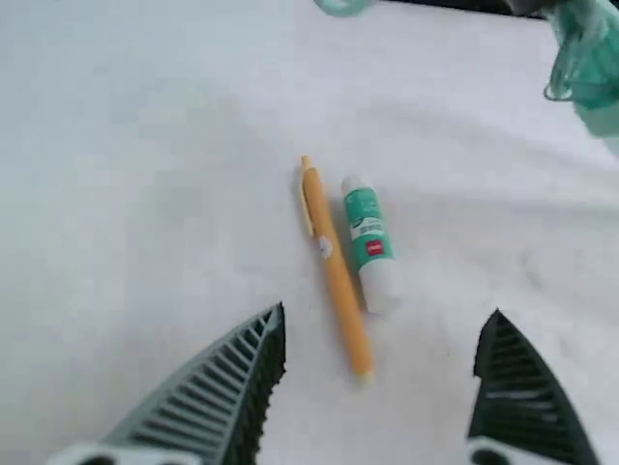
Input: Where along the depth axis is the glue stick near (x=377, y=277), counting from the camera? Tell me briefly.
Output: Around 10.2 in.
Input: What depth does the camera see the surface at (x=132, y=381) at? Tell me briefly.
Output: It's roughly 9.0 in from the lens.
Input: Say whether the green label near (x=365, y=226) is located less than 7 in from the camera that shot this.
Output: no
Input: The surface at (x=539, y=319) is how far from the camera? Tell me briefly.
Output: Roughly 10.3 in from the viewpoint.
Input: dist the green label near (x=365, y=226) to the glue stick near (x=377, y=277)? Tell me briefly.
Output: approx 1.4 in
